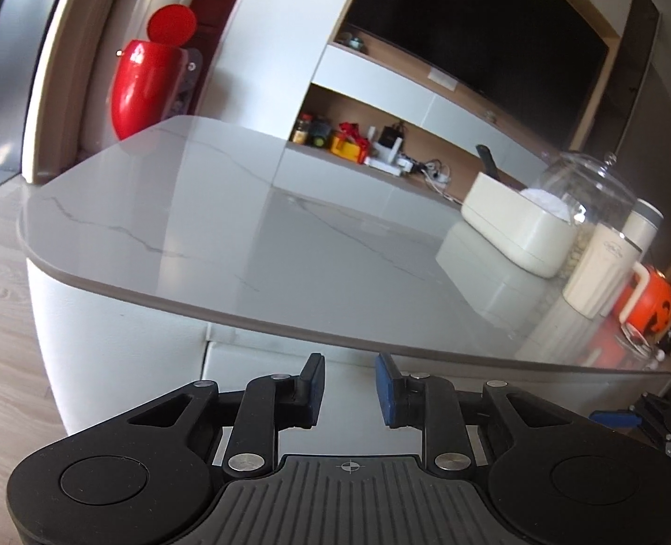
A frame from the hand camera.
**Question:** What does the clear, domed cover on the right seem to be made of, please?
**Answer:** Clear glass or plastic

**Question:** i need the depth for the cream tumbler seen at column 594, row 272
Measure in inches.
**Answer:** 17.2

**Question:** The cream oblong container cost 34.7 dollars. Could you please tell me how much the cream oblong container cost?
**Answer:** The cream oblong container cost 34.7 dollars.

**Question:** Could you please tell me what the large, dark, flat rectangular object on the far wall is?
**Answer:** It appears to be a television.

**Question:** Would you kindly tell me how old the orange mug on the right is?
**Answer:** I'm sorry, but I can't tell the mug's age from the photo.

